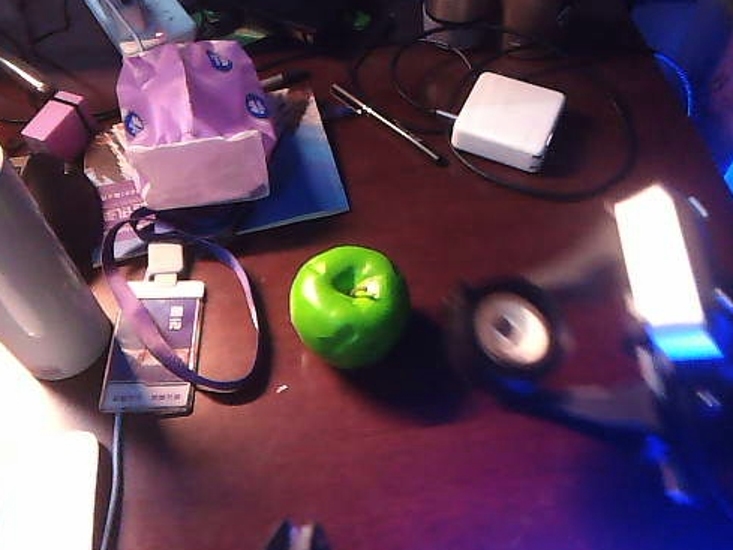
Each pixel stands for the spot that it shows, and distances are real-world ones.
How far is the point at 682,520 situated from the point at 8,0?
0.81 meters

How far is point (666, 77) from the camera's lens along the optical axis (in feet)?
2.13

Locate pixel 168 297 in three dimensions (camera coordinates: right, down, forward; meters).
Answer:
(-0.149, 0.017, 0.514)

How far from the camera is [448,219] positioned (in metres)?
0.56

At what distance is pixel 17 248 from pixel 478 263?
32.0 cm

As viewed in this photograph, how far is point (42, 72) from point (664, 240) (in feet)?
2.05

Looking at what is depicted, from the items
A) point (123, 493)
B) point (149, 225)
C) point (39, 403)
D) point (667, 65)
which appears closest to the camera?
point (123, 493)

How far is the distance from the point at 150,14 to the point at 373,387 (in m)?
0.45

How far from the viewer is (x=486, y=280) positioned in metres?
0.52

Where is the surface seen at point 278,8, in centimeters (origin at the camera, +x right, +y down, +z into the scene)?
(-8.7, -26.4, 67.0)

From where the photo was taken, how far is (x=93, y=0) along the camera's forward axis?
2.199ft

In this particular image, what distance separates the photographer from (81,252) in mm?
528

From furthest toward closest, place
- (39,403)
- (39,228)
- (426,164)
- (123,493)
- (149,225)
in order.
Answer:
1. (426,164)
2. (149,225)
3. (39,403)
4. (123,493)
5. (39,228)

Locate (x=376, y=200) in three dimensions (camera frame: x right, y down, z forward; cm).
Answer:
(0.9, -6.3, 57.0)

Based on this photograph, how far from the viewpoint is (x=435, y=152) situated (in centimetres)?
59.8

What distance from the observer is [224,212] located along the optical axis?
548mm

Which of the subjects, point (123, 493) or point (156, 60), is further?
point (156, 60)

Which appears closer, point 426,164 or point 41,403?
point 41,403

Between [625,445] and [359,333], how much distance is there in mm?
189

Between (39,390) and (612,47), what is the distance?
595 millimetres

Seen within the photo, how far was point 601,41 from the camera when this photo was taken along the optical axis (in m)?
0.68

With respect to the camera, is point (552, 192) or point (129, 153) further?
point (552, 192)

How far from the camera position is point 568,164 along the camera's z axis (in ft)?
1.93
